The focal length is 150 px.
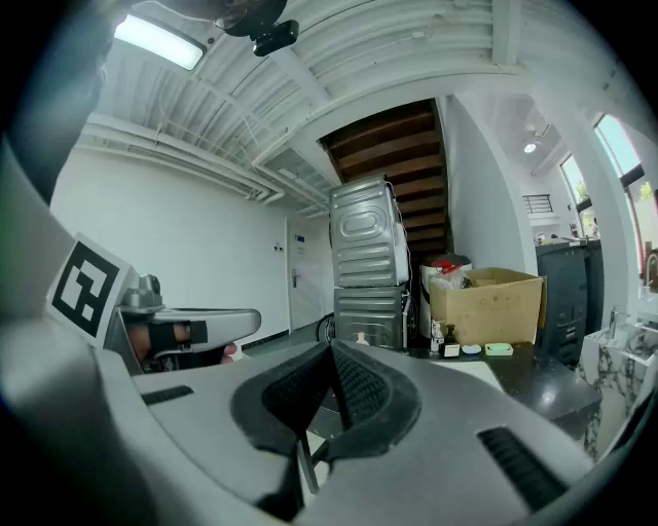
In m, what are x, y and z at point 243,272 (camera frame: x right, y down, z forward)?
(-1.204, 0.135, 1.977)

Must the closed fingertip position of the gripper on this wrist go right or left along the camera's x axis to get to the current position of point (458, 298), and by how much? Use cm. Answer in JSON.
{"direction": "right", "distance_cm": 56.9}

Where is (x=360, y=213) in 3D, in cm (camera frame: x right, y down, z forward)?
(22.0, -36.9, 110.8)

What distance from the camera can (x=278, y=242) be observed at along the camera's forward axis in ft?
8.316

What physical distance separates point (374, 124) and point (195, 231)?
7.593 ft

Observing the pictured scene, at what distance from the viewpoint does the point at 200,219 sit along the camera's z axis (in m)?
1.533

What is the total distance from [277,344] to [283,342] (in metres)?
0.113

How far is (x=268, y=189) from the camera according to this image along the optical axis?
2101 millimetres

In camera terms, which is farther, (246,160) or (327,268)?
(327,268)

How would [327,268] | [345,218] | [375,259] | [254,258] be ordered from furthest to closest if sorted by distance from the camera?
[327,268] > [254,258] > [345,218] > [375,259]

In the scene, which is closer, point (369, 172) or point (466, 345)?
point (466, 345)

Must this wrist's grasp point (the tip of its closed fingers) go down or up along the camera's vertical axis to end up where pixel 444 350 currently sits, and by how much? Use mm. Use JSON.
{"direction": "down", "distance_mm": 314}

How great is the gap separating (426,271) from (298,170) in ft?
7.197

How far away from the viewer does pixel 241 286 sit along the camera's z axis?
1935 mm

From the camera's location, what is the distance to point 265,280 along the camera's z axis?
2.275 metres

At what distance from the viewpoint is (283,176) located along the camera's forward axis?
190.0 cm

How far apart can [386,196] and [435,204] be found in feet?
4.091

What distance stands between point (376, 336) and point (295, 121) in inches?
81.50

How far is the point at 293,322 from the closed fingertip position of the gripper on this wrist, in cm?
280.5

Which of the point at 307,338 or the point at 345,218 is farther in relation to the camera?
the point at 307,338

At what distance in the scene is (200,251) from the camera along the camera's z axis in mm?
1528

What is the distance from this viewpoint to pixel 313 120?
3.708 feet

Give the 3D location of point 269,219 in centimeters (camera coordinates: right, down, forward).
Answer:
(-100.6, -72.6, 243.0)

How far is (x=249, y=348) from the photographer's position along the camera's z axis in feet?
6.214

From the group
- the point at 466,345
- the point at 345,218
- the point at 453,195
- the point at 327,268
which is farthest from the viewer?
the point at 327,268

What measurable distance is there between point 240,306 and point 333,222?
168.5cm

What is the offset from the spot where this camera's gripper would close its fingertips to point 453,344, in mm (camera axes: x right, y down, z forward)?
(512, 282, 388)
